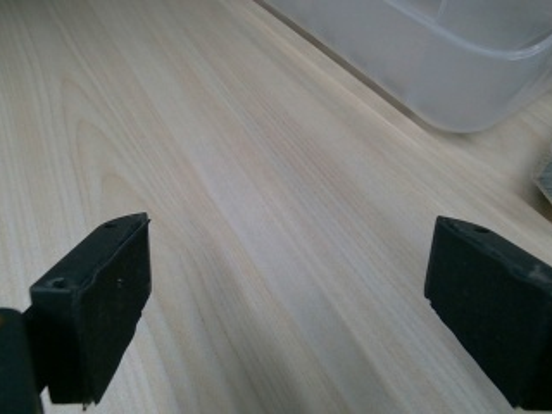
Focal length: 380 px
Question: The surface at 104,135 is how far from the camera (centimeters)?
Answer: 18.5cm

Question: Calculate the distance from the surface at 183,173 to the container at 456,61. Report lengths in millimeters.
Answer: 121mm

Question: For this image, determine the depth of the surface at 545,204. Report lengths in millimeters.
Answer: 164mm

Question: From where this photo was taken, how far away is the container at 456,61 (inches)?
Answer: 5.8in

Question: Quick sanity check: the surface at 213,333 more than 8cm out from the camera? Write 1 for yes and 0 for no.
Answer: 1

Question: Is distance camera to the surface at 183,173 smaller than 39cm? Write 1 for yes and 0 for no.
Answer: 1

